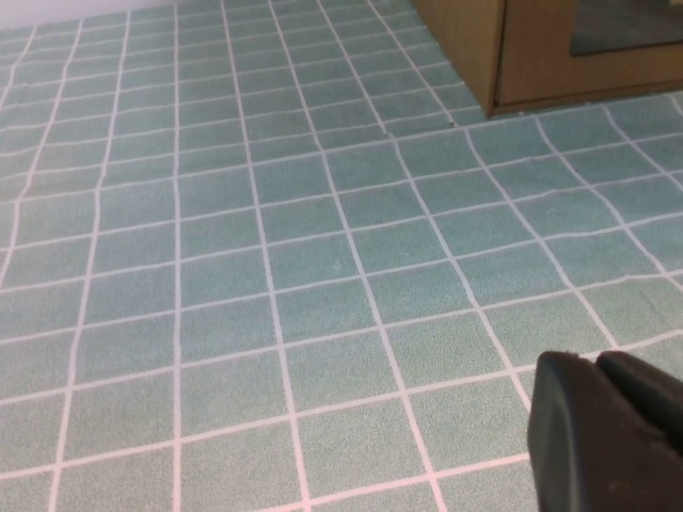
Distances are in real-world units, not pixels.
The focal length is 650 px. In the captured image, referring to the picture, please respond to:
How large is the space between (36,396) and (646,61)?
0.356 metres

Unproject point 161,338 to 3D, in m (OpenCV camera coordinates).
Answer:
(-0.071, 0.030, 0.253)

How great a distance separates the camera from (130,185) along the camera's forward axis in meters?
0.352

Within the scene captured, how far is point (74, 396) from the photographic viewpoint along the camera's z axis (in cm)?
23.5

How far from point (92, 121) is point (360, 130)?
0.586ft

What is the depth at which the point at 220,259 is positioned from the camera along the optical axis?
0.954 ft

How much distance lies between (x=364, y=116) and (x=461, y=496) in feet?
0.854

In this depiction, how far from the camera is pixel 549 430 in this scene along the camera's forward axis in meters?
0.104

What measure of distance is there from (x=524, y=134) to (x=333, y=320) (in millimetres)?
176

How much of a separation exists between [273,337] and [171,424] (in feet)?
0.162

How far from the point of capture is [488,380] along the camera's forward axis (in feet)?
0.729

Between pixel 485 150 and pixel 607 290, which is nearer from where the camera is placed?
pixel 607 290

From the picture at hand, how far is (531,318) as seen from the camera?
0.244m

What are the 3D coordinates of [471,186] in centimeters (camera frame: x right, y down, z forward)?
(6.3, -3.8, 32.3)

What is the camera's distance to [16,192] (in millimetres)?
358

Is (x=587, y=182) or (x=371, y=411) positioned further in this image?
(x=587, y=182)

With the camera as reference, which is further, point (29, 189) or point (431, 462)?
point (29, 189)

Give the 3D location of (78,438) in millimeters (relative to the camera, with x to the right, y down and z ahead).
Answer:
(-89, 59, 219)

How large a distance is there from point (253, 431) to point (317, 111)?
245 mm

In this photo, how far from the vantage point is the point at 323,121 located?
0.395m

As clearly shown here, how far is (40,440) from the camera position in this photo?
0.725 ft
